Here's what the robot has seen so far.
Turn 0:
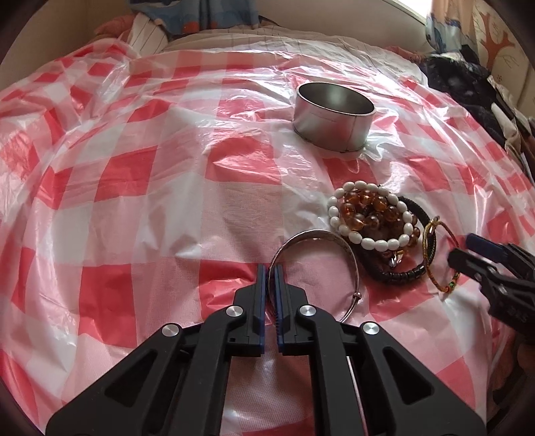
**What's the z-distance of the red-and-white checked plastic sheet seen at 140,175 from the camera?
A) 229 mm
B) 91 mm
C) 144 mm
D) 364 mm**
C) 144 mm

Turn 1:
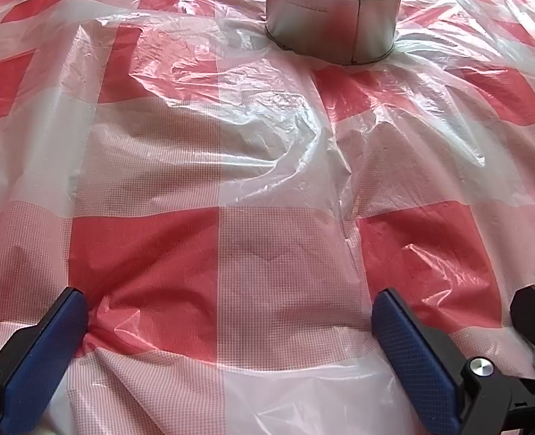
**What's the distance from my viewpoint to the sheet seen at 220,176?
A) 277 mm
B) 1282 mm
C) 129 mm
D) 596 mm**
C) 129 mm

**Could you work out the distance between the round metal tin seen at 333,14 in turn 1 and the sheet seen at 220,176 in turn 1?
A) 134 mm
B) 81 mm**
A) 134 mm

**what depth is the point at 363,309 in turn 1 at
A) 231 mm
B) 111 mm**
B) 111 mm

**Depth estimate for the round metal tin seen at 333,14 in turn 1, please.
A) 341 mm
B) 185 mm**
B) 185 mm

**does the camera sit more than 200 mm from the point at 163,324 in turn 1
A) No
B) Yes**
A) No

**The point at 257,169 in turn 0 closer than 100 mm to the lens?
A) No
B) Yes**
A) No

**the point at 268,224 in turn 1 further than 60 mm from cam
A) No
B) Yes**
B) Yes

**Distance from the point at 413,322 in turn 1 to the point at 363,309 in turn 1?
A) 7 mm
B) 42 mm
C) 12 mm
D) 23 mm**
D) 23 mm

